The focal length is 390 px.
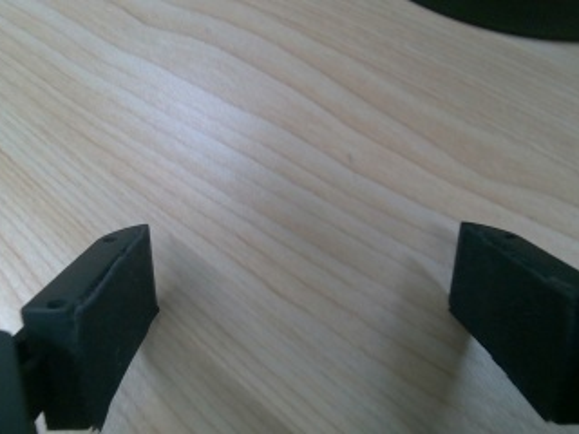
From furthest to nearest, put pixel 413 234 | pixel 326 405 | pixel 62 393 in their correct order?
1. pixel 413 234
2. pixel 326 405
3. pixel 62 393

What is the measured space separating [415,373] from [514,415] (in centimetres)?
2.3

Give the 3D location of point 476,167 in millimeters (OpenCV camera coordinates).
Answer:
(57, -15, 124)

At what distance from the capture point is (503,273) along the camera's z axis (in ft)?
0.242

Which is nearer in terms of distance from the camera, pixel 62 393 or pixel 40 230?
pixel 62 393

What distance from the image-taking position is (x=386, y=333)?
0.326ft

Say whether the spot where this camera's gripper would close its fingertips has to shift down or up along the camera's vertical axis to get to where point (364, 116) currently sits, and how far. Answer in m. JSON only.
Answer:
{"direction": "up", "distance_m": 0.040}

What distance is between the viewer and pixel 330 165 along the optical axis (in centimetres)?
12.2

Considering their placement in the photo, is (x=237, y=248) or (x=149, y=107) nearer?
(x=237, y=248)

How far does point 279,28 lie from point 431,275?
4.16 inches

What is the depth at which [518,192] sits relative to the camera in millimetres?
120

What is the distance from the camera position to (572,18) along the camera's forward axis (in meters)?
0.148

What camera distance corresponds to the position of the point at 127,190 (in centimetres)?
11.4

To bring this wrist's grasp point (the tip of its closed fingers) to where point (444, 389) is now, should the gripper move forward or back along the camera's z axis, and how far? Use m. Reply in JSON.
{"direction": "back", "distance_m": 0.018}

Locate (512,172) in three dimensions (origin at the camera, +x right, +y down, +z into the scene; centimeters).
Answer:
(6.8, -1.4, 12.4)

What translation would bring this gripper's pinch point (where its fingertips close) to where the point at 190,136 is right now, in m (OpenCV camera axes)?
(-0.034, -0.032, 0.011)

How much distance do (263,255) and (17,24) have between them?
134 millimetres

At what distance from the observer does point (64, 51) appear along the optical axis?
139 millimetres

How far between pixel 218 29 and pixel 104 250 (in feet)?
0.354

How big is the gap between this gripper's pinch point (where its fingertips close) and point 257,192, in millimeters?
19

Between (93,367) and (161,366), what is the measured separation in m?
0.037

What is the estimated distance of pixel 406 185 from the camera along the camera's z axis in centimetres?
12.0

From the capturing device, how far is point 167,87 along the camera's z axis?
5.22 inches

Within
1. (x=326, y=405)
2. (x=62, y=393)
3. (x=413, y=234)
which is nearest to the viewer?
(x=62, y=393)

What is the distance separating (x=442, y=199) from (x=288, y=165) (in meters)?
0.047

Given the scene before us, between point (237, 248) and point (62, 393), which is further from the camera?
point (237, 248)

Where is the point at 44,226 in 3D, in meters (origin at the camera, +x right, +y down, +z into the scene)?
(-0.070, 0.003, 0.107)
